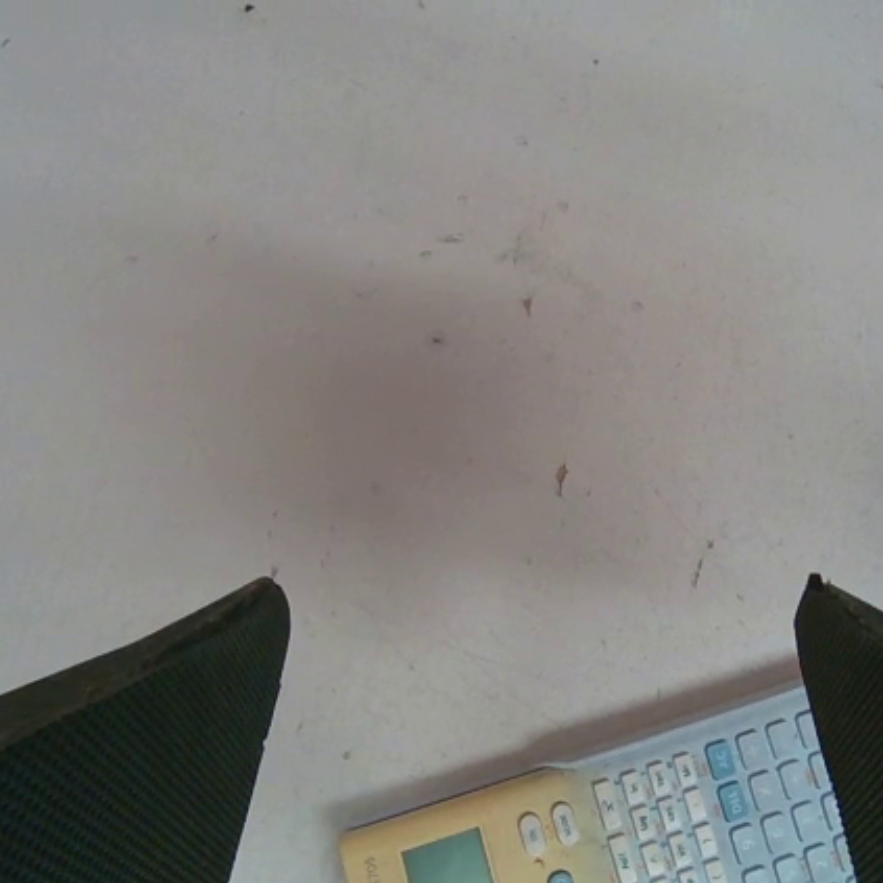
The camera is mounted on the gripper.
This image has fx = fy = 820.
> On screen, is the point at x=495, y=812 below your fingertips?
Yes.
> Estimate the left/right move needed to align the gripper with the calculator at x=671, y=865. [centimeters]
Should be 3.8 cm to the right.
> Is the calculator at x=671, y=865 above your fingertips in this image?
No.
